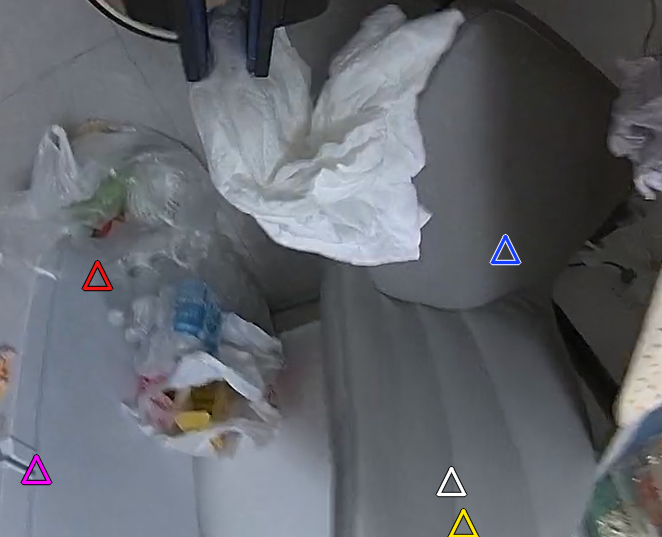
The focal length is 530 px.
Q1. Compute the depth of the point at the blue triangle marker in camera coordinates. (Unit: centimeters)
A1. 72.7 centimetres.

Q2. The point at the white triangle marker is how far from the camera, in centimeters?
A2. 64.4 centimetres.

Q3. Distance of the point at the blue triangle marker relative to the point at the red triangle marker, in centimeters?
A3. 76.8 centimetres.

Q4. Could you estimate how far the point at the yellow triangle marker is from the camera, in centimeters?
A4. 62.9 centimetres.

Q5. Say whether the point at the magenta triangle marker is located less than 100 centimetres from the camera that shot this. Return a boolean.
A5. True

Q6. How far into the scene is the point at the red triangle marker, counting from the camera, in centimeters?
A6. 99.7 centimetres.

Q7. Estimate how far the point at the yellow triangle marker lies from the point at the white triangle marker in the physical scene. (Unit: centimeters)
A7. 6.4 centimetres.

